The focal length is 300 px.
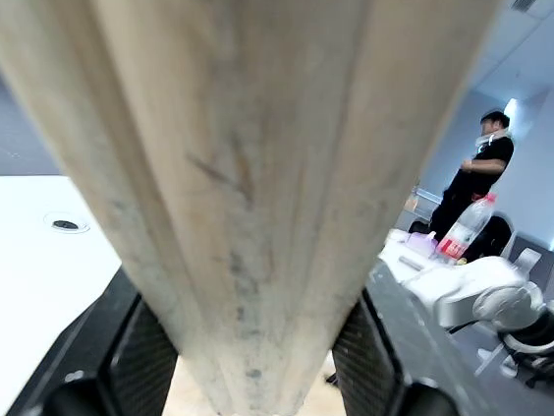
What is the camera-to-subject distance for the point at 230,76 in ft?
0.112

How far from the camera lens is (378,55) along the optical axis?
35mm

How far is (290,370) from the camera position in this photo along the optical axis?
0.250 ft

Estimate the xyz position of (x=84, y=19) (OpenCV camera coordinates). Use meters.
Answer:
(-0.020, -0.019, 0.031)

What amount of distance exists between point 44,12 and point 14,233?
1.316ft

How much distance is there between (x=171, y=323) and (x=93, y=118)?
0.145 ft

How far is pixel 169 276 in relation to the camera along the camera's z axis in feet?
0.175

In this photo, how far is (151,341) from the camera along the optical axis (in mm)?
60

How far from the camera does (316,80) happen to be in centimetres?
3.5

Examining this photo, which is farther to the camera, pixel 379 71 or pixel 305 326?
pixel 305 326

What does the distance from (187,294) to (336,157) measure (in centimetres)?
3.8

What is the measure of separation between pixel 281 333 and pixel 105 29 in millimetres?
59

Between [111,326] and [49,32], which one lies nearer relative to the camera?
[49,32]

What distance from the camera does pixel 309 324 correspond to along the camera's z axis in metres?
0.062

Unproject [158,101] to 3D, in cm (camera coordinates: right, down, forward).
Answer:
(-1.4, -1.2, 3.6)

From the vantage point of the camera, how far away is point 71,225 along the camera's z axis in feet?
1.250

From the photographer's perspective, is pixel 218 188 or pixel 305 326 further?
pixel 305 326

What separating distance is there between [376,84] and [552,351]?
452mm

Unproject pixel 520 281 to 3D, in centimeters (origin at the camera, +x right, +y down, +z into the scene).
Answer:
(25.5, 7.8, 31.9)

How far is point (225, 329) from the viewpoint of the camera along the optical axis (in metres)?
0.062
